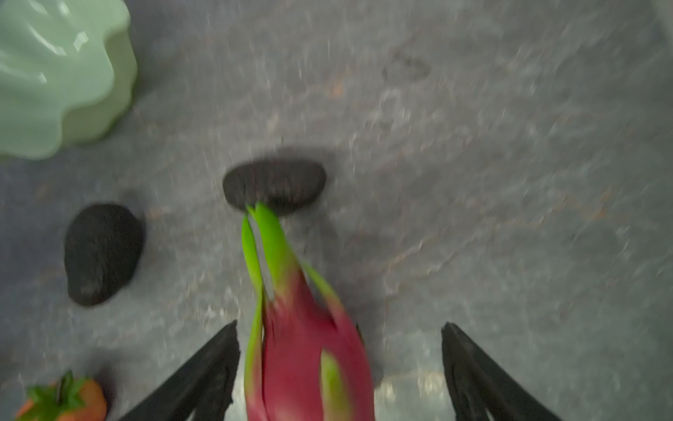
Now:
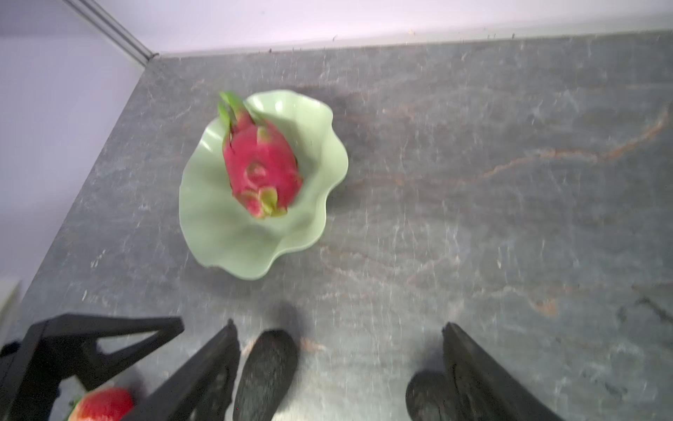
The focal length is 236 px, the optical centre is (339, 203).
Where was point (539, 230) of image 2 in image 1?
[324, 36]
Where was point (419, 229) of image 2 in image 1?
[234, 73]
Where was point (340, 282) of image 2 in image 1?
[172, 148]
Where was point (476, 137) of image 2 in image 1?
out of view
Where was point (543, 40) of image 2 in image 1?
out of view
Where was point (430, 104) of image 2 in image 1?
out of view
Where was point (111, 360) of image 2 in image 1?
out of view
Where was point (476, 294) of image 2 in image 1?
[286, 105]
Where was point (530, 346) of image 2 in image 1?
[329, 123]
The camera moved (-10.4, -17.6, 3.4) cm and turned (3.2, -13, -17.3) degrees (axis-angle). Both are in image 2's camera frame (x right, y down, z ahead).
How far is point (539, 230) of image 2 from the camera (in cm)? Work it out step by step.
Match in image 1: (324, 36)
Lens distortion: small, but non-square pixels can throw off triangulation
Depth by eye ~ 23.5 cm
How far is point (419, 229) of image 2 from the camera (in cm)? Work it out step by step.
Match in image 1: (234, 73)
Lens distortion: small, but non-square pixels can throw off triangulation
Depth by eye ~ 26.9 cm
